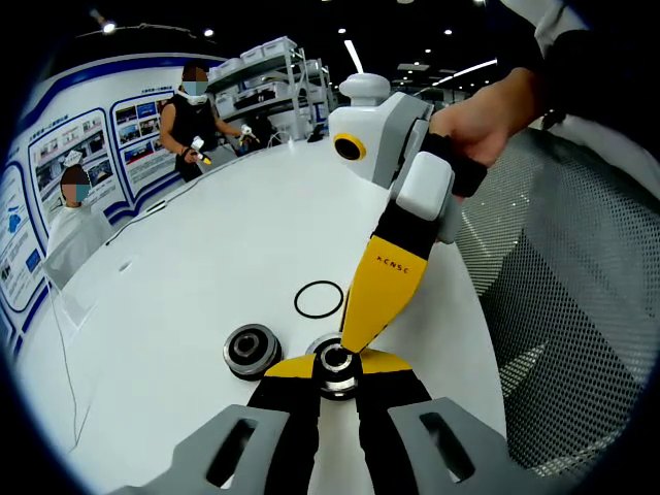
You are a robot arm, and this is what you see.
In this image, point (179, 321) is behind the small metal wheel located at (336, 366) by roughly 6.6 centimeters.
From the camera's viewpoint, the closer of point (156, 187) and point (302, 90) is point (156, 187).
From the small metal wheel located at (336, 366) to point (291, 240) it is 19.3 centimeters.
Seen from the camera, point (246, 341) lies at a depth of 13.6 centimeters.
